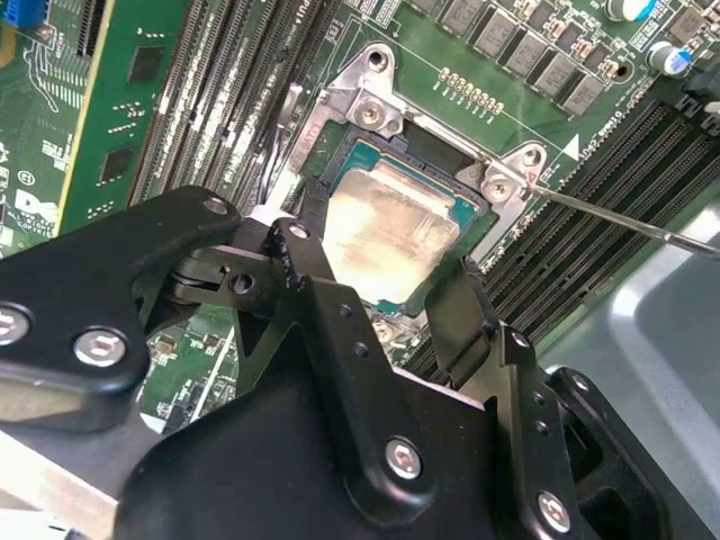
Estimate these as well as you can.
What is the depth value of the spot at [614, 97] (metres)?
Depth: 0.13 metres.

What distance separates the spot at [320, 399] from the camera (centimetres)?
It's roughly 7 centimetres from the lens.

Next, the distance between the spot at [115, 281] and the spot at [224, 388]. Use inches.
6 inches

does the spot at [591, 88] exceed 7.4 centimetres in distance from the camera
yes

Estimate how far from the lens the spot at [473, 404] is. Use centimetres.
Around 9 centimetres.

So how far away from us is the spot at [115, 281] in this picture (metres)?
Its depth is about 0.07 metres.

